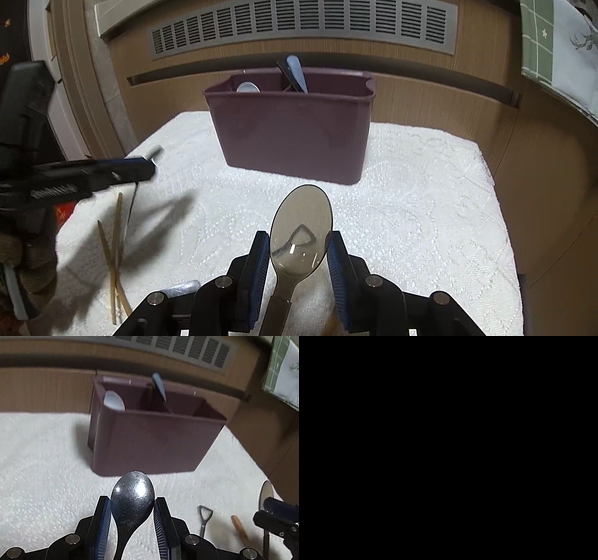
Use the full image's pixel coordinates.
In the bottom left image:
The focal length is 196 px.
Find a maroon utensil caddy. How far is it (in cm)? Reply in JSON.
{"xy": [149, 439], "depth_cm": 23.3}
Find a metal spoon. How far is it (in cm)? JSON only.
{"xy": [133, 496], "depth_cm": 12.6}
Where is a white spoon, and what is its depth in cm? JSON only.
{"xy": [114, 400], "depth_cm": 25.2}
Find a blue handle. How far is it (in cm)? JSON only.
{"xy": [159, 385], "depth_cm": 26.4}
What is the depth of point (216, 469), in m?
0.336
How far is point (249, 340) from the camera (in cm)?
34.5
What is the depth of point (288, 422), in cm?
63.2
